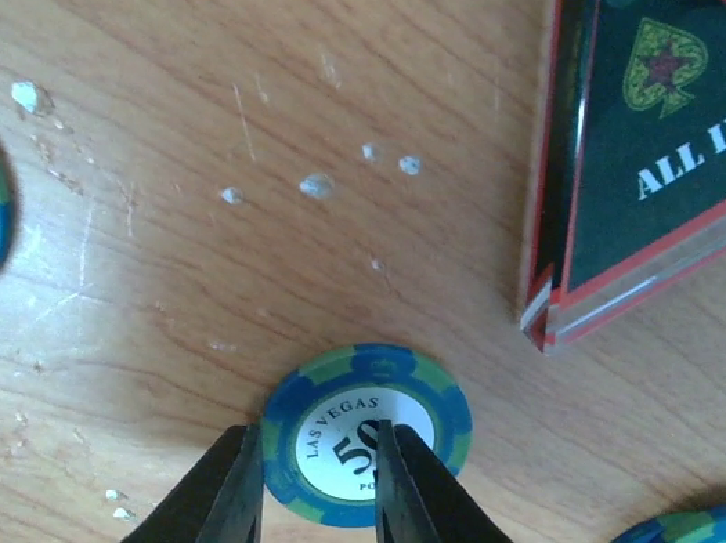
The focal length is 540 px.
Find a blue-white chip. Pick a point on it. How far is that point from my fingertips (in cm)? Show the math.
Where the fingertips would meet: pixel (319, 452), depth ≈ 9.5 cm
Blue-white chip: pixel (322, 416), depth ≈ 9.6 cm
Forward = object depth - fingertip depth = 9.6 - 9.5 = 0.1 cm
Right of the fingertips ≈ 0.1 cm
Down from the fingertips ≈ -0.6 cm
Total distance = √(forward² + right² + down²) = √(0.1² + 0.1² + (-0.6)²) = 0.6 cm
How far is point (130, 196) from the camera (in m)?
0.08
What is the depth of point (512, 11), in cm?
7.6
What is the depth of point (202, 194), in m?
0.08
